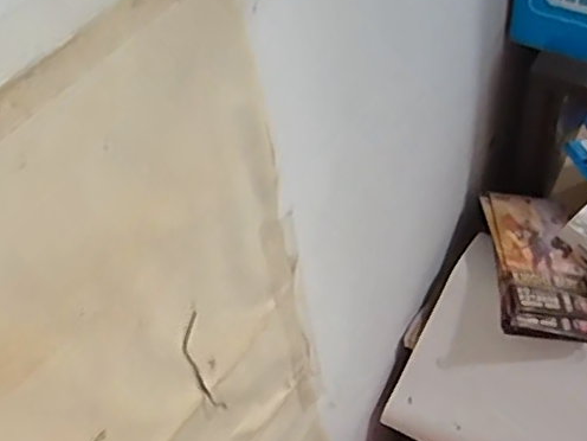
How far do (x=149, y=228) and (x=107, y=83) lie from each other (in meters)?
0.09

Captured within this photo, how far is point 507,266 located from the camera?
0.90 m

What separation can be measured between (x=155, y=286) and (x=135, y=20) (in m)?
0.16

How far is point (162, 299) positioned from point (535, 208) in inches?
25.96

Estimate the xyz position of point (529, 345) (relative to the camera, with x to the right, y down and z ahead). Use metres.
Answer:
(0.300, 0.159, 0.900)

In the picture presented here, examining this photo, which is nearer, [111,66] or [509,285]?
[111,66]

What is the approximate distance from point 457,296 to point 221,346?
1.605 ft

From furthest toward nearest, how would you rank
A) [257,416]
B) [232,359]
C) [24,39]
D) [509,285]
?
1. [509,285]
2. [257,416]
3. [232,359]
4. [24,39]

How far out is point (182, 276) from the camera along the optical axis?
18.95 inches

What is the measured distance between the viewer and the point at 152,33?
0.39 metres

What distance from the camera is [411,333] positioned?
37.87 inches

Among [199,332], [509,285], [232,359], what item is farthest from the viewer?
[509,285]

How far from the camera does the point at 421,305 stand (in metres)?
0.99

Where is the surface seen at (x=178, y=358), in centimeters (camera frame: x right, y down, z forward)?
(-7.7, 9.4, 50.8)

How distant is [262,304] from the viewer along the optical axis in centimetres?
58.3

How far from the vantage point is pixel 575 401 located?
870mm

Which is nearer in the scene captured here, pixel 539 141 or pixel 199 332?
pixel 199 332

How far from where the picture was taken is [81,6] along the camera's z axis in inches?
13.79

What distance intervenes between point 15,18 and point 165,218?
147 mm

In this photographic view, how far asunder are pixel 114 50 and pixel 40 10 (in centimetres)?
4.3

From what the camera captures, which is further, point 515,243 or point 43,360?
point 515,243

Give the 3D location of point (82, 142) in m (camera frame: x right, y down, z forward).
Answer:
(-0.100, -0.037, 0.374)

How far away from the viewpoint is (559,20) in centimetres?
82.8
